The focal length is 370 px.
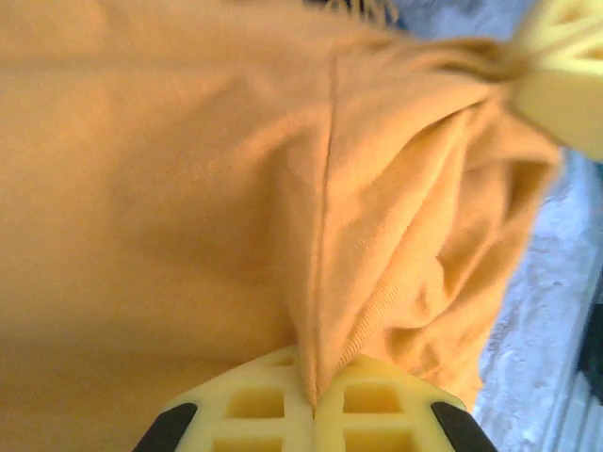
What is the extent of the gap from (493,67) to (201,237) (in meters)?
0.099

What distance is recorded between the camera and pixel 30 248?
11.9 cm

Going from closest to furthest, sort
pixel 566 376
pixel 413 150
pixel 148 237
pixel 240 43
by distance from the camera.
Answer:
pixel 413 150
pixel 148 237
pixel 240 43
pixel 566 376

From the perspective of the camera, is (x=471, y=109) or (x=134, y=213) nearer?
(x=471, y=109)

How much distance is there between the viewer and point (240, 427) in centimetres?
5.8

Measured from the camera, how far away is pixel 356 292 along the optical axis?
70 millimetres

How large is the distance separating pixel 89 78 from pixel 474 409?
0.272 meters

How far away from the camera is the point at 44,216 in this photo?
0.401 ft

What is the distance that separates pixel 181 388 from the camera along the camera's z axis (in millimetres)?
124

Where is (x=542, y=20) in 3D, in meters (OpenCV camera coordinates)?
(0.055, -0.048, 0.086)

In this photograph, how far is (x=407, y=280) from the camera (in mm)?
78

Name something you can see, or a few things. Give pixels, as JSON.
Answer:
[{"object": "t-shirt", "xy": [189, 188]}]

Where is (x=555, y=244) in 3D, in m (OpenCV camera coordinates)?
(0.232, 0.017, 0.340)

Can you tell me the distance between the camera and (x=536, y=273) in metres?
0.311

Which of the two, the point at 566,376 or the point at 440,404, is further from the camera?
the point at 566,376

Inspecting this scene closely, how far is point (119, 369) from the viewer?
0.401ft

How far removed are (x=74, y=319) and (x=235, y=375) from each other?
0.077 m

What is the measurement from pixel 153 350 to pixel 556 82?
0.454ft
